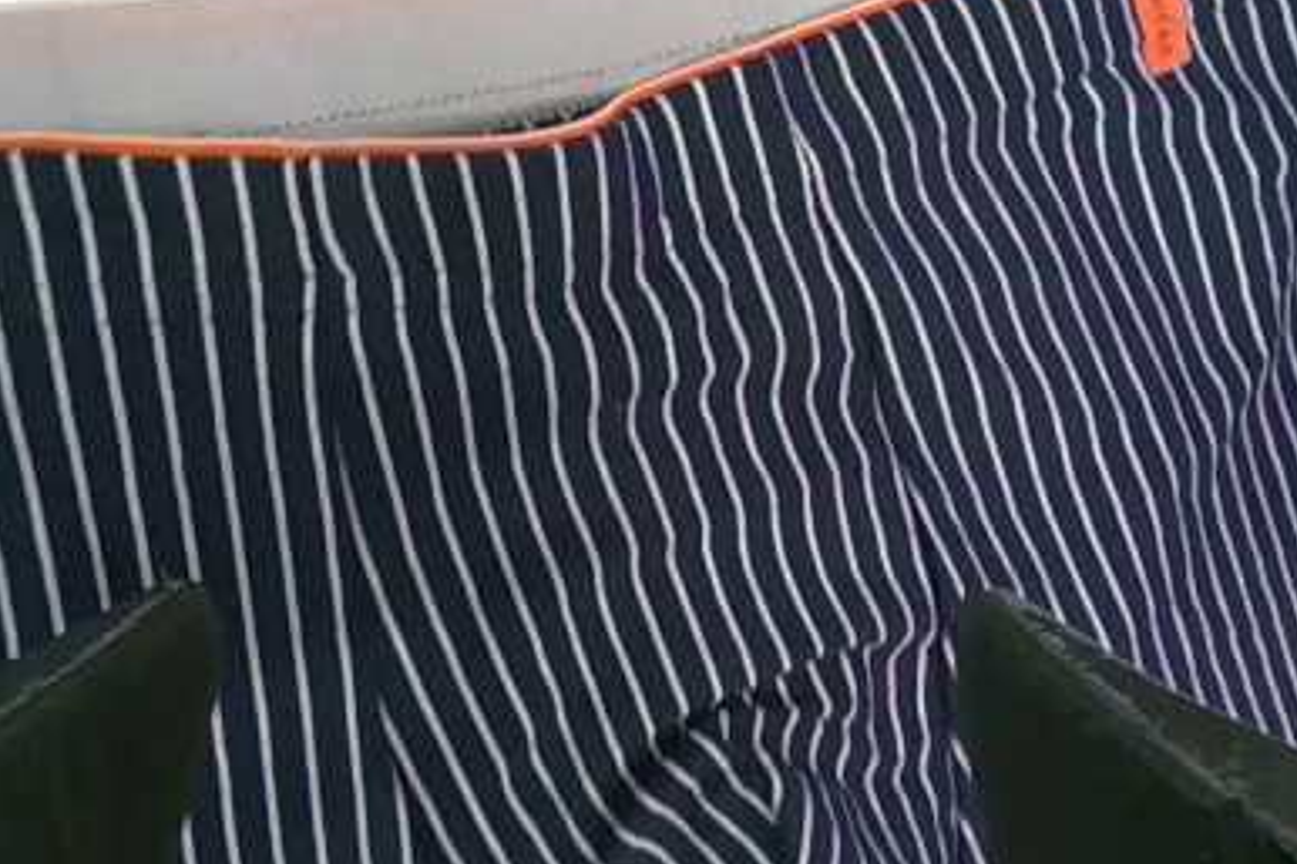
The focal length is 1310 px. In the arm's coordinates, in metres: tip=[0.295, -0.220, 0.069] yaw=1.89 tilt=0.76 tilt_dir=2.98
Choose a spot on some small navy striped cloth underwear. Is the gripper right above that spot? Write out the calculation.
Small navy striped cloth underwear: at (593, 455)
Spot straight below the gripper: (452, 504)
Error right in the image ~ 0.023 m
Error up in the image ~ 0.006 m
Image right, in the arm's axes = (cos(yaw), sin(yaw)) = (cos(1.89), sin(1.89)) = (-0.314, 0.949)
Image up, in the arm's axes = (-sin(yaw), cos(yaw)) = (-0.949, -0.314)
Move = error right * image right + error up * image up = 0.023 * (-0.314, 0.949) + 0.006 * (-0.949, -0.314) = (-0.013, 0.020) m
Goal = tip + move = (0.295, -0.220) + (-0.013, 0.020) = (0.282, -0.200) m
Length of the move = sqrt((-0.013)**2 + 0.020**2) = 0.024 m
Lined up (within 0.02 m)? 0.024 >= 0.02, so no
